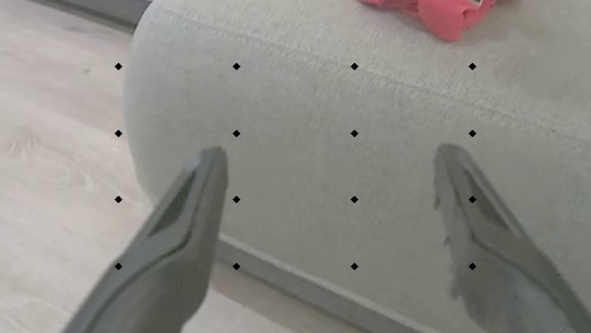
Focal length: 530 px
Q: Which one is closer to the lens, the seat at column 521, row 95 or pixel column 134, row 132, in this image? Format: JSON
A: {"estimate": "seat at column 521, row 95"}
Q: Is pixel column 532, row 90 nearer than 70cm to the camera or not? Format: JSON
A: {"estimate": true}
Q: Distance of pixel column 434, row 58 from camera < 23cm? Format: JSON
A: {"estimate": false}
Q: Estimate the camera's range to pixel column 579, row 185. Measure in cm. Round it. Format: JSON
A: {"estimate_cm": 36}
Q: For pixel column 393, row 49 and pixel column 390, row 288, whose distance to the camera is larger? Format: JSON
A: {"estimate": "pixel column 390, row 288"}
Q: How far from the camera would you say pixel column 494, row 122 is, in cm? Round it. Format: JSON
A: {"estimate_cm": 38}
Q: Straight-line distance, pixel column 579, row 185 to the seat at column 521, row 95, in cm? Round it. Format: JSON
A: {"estimate_cm": 8}
